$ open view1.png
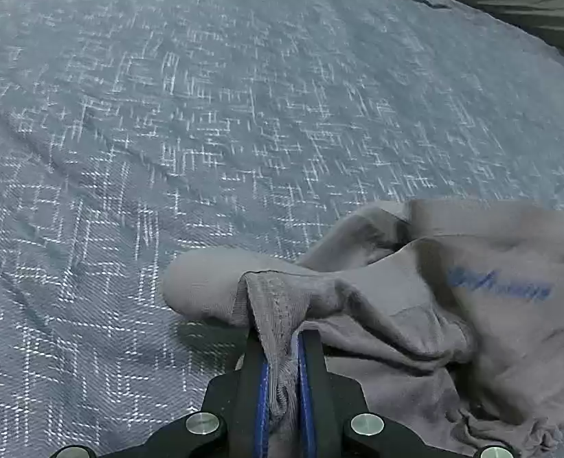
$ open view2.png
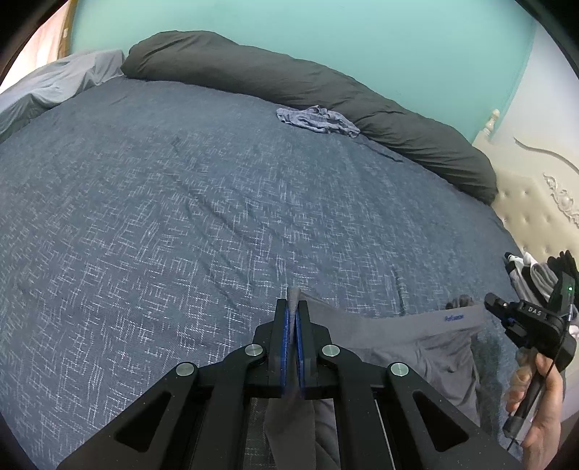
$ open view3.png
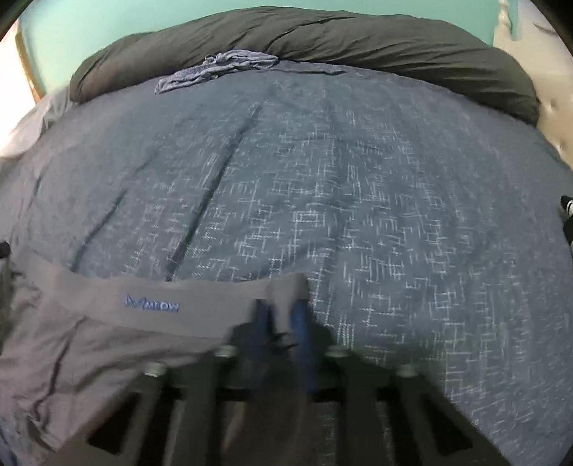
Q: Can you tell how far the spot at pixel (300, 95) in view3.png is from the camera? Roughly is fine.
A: Roughly 34 centimetres.
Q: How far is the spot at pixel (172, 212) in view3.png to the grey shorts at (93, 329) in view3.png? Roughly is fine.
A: That's roughly 11 centimetres.
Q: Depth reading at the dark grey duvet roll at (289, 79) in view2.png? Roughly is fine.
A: Maybe 59 centimetres.
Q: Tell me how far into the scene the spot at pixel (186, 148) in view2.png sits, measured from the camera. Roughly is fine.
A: I'd estimate 31 centimetres.
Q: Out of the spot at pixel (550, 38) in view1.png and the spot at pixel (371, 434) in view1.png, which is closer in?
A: Should be the spot at pixel (371, 434) in view1.png.
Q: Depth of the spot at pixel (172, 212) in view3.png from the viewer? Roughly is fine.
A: 18 centimetres.
